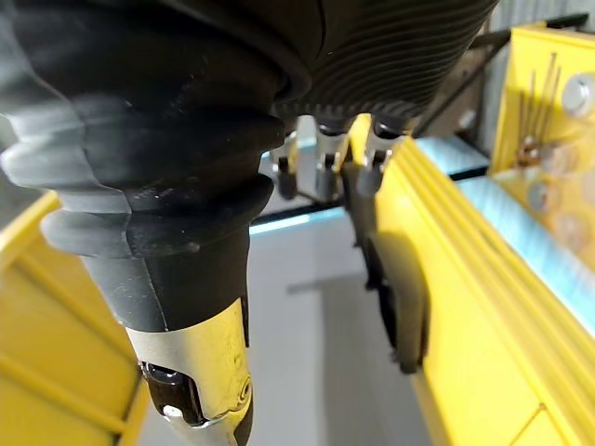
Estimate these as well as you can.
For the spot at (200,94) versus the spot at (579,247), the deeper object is the spot at (579,247).
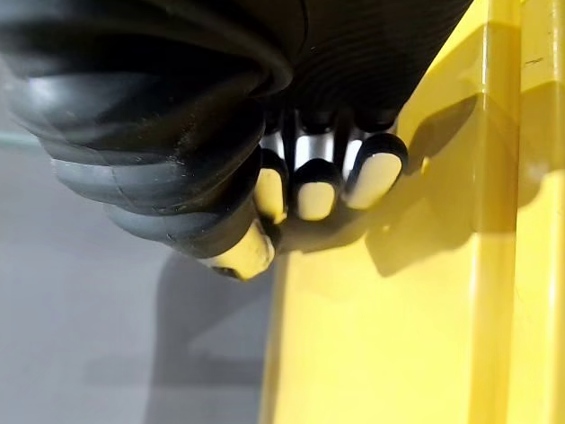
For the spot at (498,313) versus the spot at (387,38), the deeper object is the spot at (498,313).
